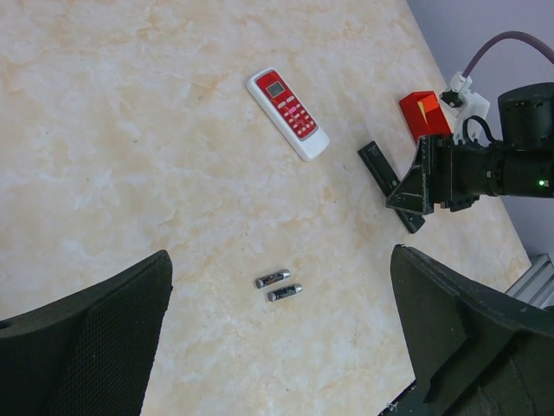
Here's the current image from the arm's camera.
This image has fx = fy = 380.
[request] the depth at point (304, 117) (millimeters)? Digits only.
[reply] 507
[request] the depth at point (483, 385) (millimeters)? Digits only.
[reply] 80
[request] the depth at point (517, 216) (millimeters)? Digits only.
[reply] 784
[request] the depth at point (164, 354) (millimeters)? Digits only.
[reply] 352
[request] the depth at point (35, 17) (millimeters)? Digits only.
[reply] 383
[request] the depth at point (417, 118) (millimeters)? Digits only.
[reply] 637
